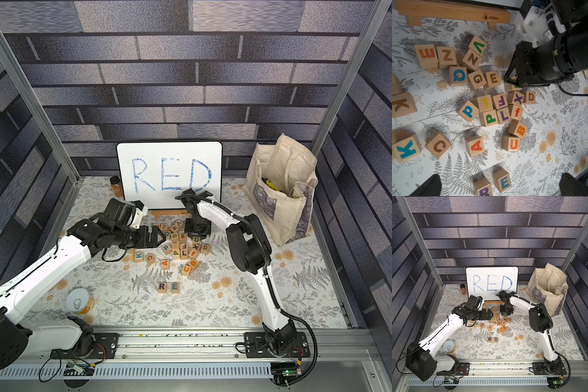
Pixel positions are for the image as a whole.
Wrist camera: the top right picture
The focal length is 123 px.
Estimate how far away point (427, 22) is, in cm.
23.3
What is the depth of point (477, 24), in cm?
27.9
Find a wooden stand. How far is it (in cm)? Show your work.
Pixel: (453, 13)
Endpoints: (398, 12), (510, 12)
Span in the image = 510 - 398 = 112 px
True span ~ 18.8 cm
Distance = focal length * true span / span in the image = 123 * 18.8 / 112 = 20.6 cm
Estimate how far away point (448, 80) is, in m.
0.25
